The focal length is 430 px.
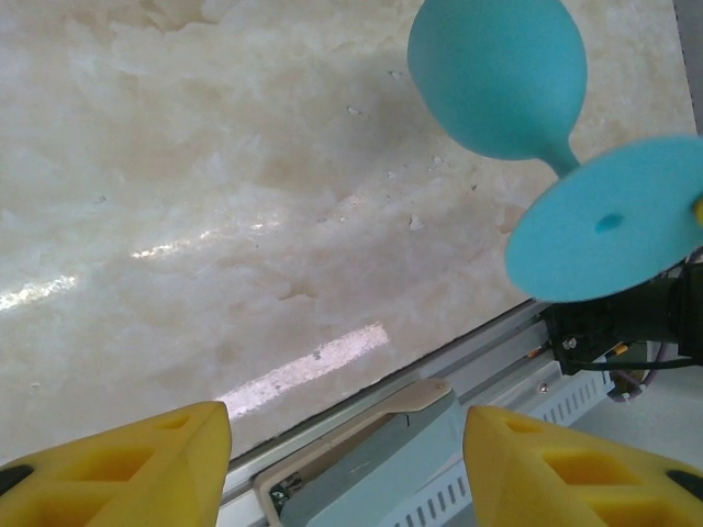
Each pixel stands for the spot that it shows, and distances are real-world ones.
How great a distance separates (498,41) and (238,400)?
0.805 ft

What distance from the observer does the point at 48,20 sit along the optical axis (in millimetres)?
232

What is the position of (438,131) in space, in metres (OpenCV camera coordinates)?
(0.077, -0.111, 0.353)

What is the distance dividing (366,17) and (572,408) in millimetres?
401

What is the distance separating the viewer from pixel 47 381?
0.23m

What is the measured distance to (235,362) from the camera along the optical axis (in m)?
0.28

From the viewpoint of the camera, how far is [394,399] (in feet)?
1.04

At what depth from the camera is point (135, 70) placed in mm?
251

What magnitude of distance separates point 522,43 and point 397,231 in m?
0.16

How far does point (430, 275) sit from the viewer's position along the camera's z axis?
1.134 feet

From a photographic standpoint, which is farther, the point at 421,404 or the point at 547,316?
the point at 547,316

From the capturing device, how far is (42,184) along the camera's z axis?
23.0cm

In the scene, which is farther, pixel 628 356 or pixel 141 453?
pixel 628 356

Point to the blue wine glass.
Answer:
[500, 76]

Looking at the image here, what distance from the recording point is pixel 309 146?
300mm

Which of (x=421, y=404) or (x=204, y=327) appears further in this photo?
(x=421, y=404)

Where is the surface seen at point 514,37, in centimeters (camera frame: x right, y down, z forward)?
(7.6, -10.2, 19.0)
